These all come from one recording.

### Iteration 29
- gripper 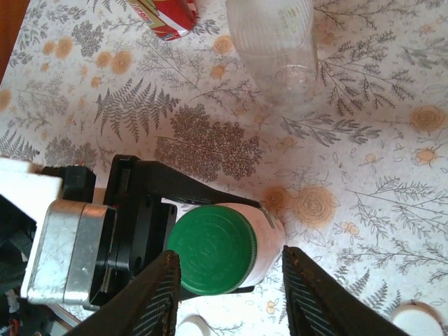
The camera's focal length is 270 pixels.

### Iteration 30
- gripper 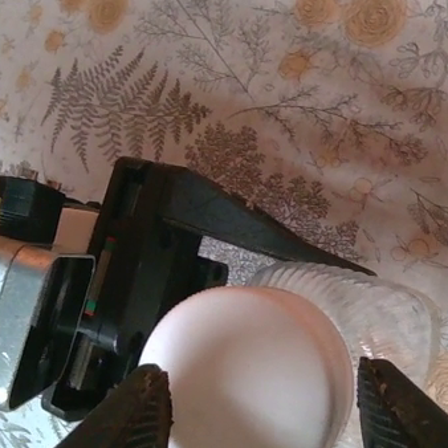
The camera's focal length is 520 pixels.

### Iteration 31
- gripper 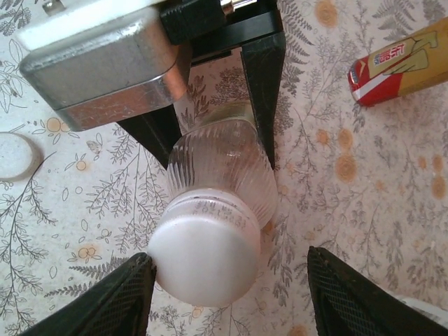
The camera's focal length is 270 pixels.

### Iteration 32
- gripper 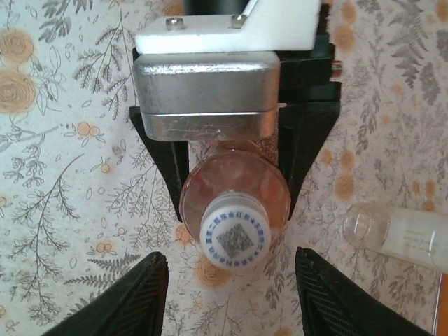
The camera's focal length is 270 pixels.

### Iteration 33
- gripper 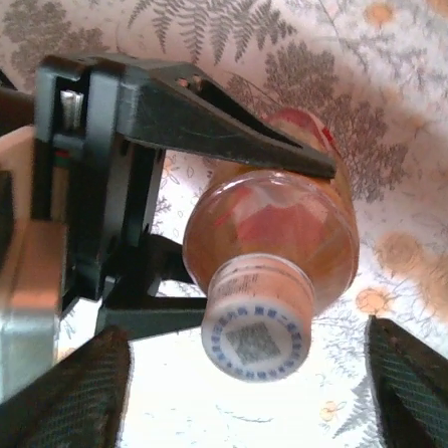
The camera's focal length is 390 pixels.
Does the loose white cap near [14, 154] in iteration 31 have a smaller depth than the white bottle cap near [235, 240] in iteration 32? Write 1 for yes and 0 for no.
0
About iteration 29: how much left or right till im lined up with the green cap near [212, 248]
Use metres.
0.008 to the left
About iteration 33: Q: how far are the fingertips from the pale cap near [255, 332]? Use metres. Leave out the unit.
0.005
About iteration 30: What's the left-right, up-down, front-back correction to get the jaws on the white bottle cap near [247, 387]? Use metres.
0.004 to the left / 0.003 down / 0.002 forward
